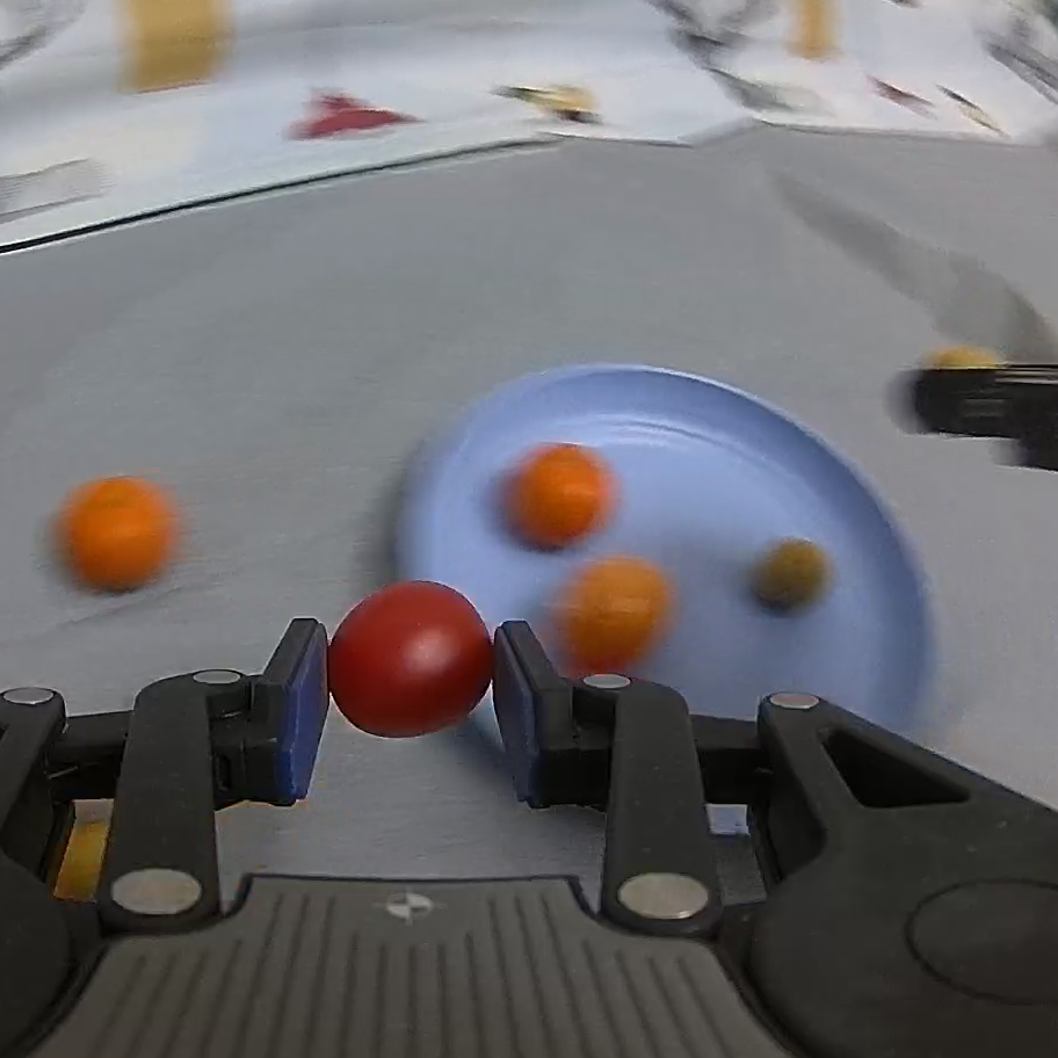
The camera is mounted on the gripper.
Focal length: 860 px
Moving the red tomato at <410, 659> and the orange at <557, 497> only sideways so that one eclipses the other as seen from the camera, which does the eclipsing, the orange at <557, 497> or the red tomato at <410, 659>?
Options: the red tomato | the orange
=> the red tomato
First claim: the orange at <557, 497> is closer to the camera than the red tomato at <410, 659>. Second claim: the red tomato at <410, 659> is closer to the camera than the orange at <557, 497>. Which should be rejected, the first claim or the second claim?
Options: the second claim | the first claim
=> the first claim
For a person standing where the camera is and facing the same way, which hand, right or left, is nearer to the plate at <718, 476>?
Options: right | left
=> right
